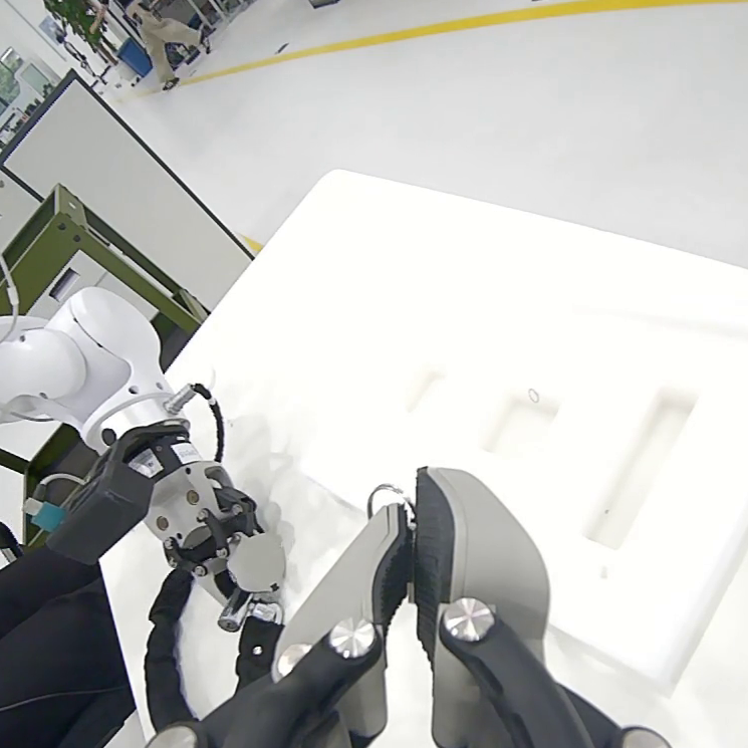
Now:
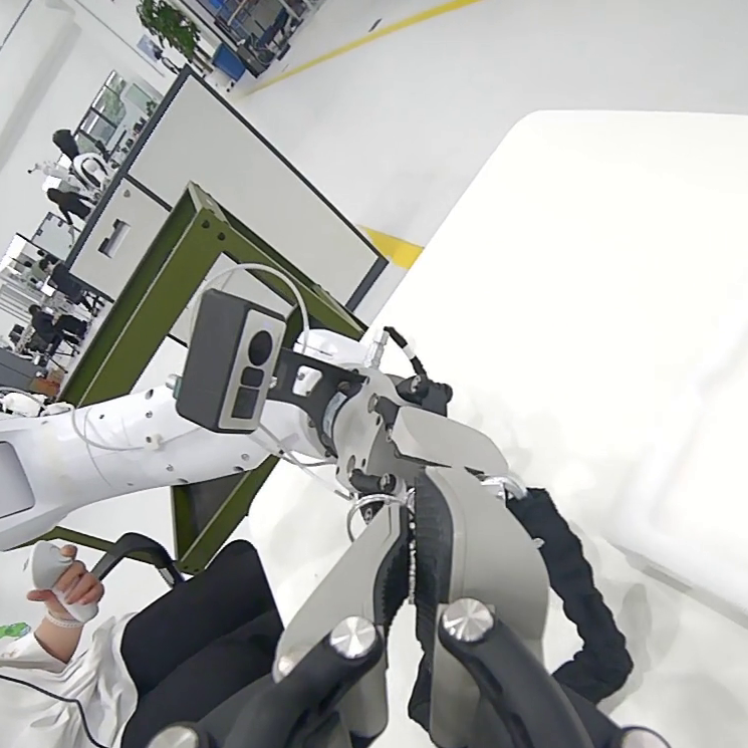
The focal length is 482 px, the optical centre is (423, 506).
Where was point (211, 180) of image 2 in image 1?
[82, 181]
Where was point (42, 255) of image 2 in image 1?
out of view
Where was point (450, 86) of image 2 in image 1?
[343, 119]
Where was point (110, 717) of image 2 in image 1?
out of view
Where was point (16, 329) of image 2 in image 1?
out of view
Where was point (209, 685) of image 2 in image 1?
[37, 642]
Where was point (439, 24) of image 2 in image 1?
[340, 58]
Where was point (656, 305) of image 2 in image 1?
[379, 326]
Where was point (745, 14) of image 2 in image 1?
[583, 95]
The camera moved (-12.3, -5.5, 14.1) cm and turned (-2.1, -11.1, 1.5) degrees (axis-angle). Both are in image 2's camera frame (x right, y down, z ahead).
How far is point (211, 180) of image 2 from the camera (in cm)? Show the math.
In image 1: (82, 181)
Lens distortion: too large to triangulate
Depth ≈ 150.3 cm
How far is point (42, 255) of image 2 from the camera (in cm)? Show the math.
In image 1: out of view, so can't triangulate
Depth ≈ 460.1 cm
